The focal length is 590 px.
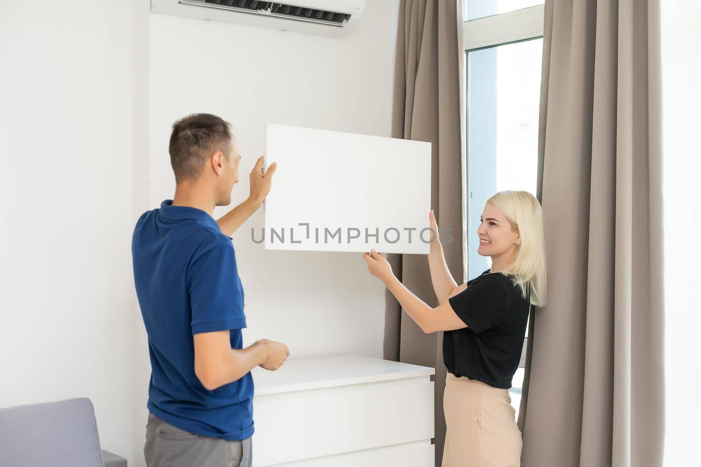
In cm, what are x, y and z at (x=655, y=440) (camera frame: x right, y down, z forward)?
(91, 62, 175)

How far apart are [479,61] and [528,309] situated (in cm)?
131

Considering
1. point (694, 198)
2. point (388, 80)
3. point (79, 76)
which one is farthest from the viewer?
point (388, 80)

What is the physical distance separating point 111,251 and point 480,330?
4.83ft

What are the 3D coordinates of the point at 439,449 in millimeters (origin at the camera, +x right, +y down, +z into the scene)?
(388, 940, 2559)

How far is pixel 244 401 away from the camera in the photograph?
1450 mm

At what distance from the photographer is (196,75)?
2.42 metres

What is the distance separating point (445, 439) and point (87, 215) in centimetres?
160

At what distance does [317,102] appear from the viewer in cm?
272

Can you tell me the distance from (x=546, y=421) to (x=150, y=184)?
5.59 feet

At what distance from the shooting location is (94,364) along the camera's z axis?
2295 mm

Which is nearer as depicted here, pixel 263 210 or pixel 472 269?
pixel 263 210

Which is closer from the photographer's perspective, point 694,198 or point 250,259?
point 694,198

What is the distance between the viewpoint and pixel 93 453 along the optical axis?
1.97 meters

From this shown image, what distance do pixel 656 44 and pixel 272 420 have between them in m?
1.69

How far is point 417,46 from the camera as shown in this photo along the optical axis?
2.76m

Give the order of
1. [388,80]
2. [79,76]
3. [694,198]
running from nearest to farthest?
1. [694,198]
2. [79,76]
3. [388,80]

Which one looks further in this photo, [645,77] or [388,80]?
[388,80]

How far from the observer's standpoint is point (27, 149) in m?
2.18

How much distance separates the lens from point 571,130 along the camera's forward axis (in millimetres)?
1990

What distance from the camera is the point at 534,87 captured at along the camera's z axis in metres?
2.48

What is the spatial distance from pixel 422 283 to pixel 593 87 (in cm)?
110

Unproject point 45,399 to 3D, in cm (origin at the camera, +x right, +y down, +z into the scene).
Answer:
(-114, 62, 219)
